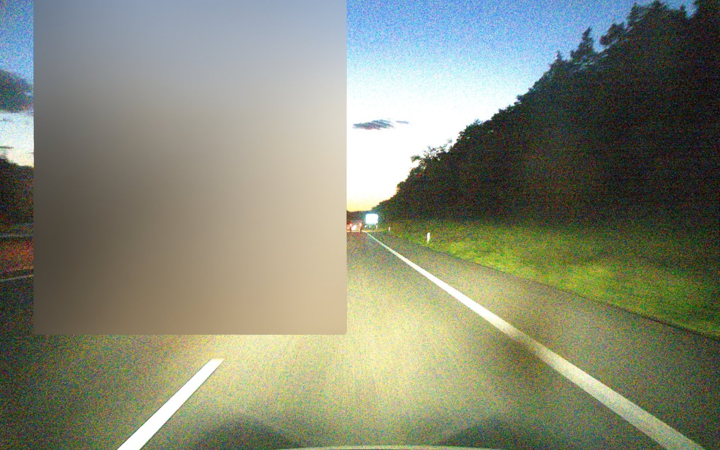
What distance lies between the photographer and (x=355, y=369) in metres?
6.49

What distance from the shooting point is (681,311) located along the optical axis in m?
10.8

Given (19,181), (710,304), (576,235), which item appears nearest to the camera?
(710,304)

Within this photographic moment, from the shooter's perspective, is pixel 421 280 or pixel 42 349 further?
pixel 421 280

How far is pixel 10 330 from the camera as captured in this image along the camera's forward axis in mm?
8428

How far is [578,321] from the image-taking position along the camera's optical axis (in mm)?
10118

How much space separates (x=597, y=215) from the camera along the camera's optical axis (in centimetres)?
2763

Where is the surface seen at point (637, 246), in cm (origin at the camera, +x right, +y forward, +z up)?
(921, 2055, -82)

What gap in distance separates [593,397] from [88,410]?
4361 millimetres

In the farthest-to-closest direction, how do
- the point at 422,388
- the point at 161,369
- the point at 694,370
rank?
1. the point at 694,370
2. the point at 161,369
3. the point at 422,388

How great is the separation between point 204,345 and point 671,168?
67.3ft

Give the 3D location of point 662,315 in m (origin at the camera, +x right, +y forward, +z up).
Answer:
(5.45, 11.13, -1.64)

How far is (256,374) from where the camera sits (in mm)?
6225

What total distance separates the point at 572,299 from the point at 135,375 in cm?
1003

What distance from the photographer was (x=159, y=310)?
10.5 m

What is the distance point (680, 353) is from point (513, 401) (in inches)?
139

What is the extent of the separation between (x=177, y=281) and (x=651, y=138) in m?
23.1

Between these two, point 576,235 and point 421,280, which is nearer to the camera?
point 421,280

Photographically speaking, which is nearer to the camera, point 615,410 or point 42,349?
point 615,410

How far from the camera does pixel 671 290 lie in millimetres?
12178

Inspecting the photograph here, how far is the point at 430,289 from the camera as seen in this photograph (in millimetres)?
14791

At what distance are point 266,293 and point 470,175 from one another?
152ft

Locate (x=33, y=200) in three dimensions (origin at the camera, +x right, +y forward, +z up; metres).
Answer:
(-36.05, 65.64, 2.13)
